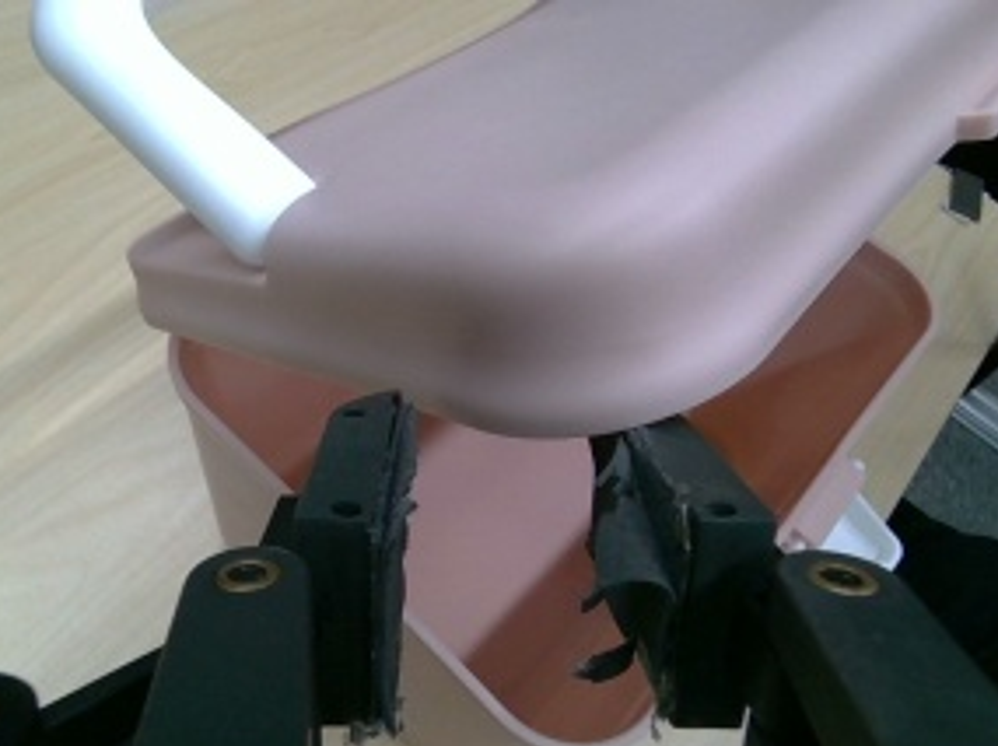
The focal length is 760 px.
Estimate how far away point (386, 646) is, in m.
0.080
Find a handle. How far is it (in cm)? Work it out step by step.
Location: (218, 166)
Opposite edges: (132, 148), (197, 84)
Size in pixels = √((197 − 132)² + (148 − 84)²) = 91 px
True size ≈ 1.9 cm
Distance = focal length × true size ÷ size in pixels = 760 × 1.9 ÷ 91 = 15.9 cm
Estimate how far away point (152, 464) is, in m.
0.317
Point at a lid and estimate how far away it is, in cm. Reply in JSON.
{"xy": [579, 218], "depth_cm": 8.7}
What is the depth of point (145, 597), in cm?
28.9
